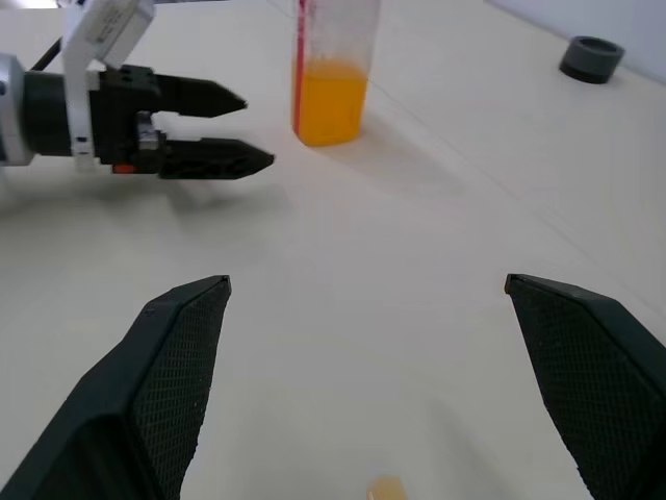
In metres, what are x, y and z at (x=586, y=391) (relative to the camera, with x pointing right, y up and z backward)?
(0.046, -0.025, -0.072)

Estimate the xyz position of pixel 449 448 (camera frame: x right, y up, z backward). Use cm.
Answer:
(5.3, -8.8, -18.1)

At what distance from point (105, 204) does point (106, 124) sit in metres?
0.06

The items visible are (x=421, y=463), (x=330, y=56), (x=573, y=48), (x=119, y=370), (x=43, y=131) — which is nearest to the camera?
(x=119, y=370)

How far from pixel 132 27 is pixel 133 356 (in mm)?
218

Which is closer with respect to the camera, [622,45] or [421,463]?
[421,463]

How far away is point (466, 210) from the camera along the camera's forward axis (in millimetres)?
308

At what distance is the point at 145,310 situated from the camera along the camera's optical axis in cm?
7.6

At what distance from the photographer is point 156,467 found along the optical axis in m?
0.06

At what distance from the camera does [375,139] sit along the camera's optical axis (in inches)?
14.46

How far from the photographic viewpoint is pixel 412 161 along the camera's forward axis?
347 mm

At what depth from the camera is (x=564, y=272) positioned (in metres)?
0.27

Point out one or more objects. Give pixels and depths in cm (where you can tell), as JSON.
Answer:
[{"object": "bottle", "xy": [333, 73], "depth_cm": 31.5}, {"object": "small orange drop", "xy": [385, 488]}]

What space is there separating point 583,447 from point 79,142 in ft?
0.89

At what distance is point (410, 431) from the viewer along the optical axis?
0.19m

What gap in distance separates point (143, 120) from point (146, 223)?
0.06 m

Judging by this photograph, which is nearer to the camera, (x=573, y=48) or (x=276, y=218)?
(x=276, y=218)

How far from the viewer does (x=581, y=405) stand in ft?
0.24
